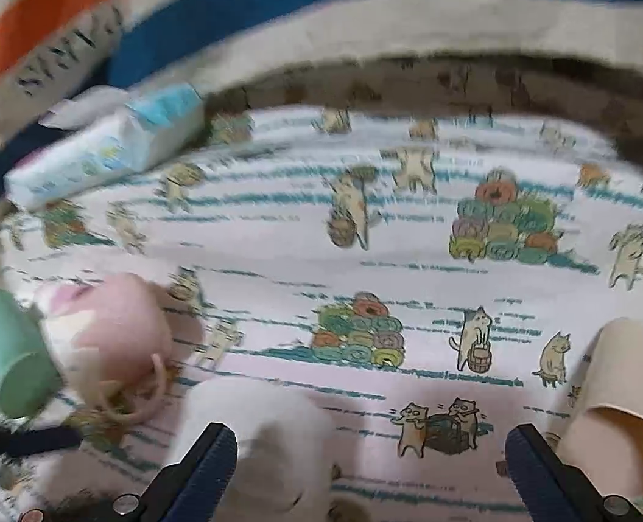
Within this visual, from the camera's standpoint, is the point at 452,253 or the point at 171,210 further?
the point at 171,210

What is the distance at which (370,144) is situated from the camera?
0.816 feet

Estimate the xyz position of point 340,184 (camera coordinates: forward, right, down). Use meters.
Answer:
(0.235, 0.011, -0.049)

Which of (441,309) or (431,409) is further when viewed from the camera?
(441,309)

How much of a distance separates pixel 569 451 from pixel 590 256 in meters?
0.132

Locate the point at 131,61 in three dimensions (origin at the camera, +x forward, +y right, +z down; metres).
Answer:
(0.300, -0.192, -0.205)

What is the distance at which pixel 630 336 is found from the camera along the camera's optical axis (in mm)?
179

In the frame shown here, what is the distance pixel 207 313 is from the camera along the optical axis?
1.058 ft

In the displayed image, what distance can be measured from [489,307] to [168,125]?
0.293 m

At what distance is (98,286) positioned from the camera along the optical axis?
26.4 cm

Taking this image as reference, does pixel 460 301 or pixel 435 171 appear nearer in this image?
pixel 435 171

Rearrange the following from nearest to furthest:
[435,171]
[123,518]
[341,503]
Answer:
[123,518], [341,503], [435,171]

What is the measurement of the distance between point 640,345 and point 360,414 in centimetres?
19.4

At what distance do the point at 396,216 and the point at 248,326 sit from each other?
6.27 inches

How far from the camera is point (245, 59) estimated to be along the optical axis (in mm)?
293

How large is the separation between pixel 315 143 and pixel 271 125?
0.080m

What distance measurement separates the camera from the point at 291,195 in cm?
24.7

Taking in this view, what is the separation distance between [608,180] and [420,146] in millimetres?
128

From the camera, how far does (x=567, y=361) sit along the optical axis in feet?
0.764

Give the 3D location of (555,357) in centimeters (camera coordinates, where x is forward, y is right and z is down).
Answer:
(23.6, 17.7, 6.8)

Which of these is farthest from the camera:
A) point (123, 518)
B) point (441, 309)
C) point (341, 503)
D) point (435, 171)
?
point (441, 309)

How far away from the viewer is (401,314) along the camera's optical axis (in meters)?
0.270

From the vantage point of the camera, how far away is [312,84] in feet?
1.179
